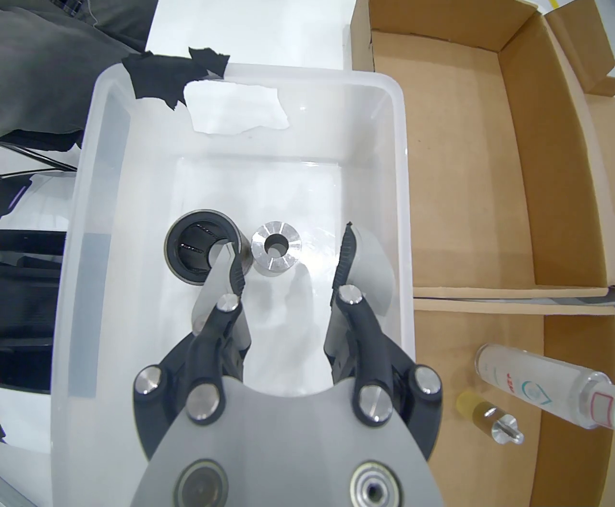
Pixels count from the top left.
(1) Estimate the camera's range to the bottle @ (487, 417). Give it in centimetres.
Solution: 17.4 cm.
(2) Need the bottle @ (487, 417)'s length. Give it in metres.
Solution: 0.059 m.
